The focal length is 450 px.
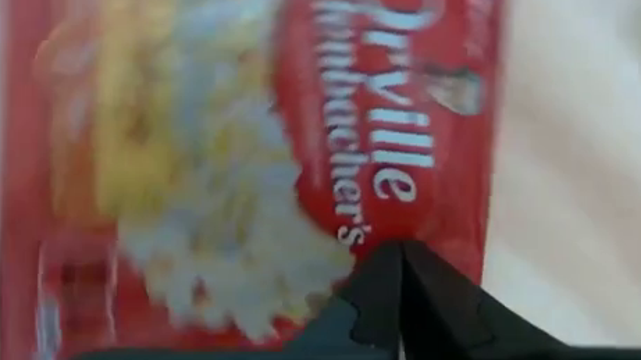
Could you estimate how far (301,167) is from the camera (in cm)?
10.6

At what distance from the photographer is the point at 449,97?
110 mm

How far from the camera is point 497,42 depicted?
112mm

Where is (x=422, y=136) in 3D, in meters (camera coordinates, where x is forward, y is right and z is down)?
(0.109, 0.025, -0.011)

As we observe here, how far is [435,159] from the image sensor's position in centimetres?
10.9

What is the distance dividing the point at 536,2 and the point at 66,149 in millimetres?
123

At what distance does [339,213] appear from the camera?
0.106 m

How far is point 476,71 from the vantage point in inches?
4.41

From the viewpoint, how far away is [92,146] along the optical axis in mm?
109

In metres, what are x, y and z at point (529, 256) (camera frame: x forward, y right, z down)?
(0.113, 0.055, 0.020)

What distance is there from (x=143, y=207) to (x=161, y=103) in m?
0.025

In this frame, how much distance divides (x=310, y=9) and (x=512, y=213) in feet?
0.238

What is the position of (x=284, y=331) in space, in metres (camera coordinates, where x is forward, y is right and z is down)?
(0.105, -0.008, 0.035)

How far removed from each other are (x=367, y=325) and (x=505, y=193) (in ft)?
0.217

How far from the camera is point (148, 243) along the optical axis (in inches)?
4.20

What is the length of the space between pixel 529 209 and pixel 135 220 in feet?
0.320

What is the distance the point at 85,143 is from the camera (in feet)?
0.359

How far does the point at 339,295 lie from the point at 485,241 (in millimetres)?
55
